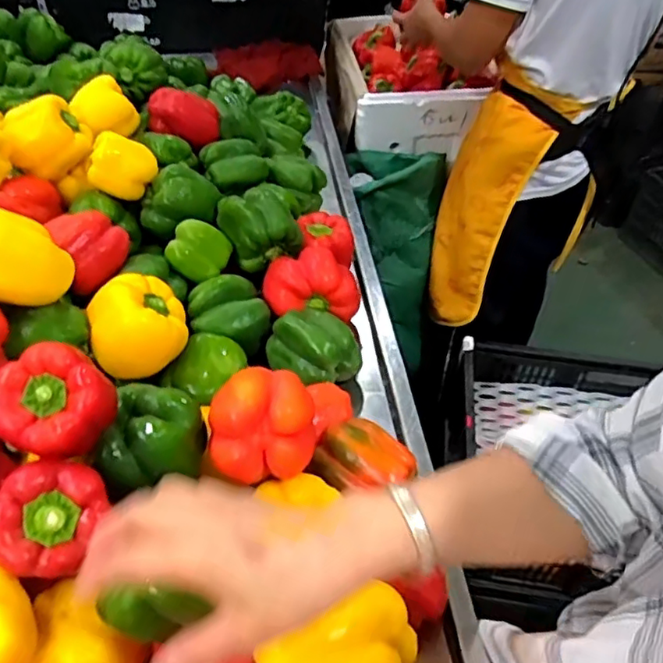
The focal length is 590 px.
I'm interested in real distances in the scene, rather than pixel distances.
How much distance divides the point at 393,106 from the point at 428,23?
17.6 centimetres

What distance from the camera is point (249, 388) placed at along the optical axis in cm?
49.9

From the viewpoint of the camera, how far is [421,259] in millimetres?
1136

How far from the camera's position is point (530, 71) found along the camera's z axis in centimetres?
92.7

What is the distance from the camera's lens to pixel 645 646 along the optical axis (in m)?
0.229

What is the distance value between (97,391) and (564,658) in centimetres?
34.1

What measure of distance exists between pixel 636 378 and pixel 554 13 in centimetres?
61.9

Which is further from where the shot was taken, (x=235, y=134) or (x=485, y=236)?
(x=485, y=236)

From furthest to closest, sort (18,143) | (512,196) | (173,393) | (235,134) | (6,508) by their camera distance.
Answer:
(512,196) → (235,134) → (18,143) → (173,393) → (6,508)

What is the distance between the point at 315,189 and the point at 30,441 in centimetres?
61.0

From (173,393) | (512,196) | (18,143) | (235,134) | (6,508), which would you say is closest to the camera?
(6,508)

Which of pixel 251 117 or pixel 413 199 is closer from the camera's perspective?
pixel 251 117

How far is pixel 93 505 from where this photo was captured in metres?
0.418

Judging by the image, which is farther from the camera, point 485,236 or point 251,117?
point 485,236

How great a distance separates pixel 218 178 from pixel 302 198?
12.3cm

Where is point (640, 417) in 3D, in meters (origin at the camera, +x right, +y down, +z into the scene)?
(0.163, 0.046, 0.318)

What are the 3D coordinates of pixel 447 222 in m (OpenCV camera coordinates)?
(0.211, -0.198, 1.095)

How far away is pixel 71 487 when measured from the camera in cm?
41.5

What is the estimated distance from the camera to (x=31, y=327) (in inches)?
21.33

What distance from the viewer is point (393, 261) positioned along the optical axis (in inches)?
44.04

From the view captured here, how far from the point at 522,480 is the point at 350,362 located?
351mm

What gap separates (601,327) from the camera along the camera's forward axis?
6.827 ft

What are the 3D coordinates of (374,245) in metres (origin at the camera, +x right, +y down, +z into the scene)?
(0.077, -0.158, 1.096)
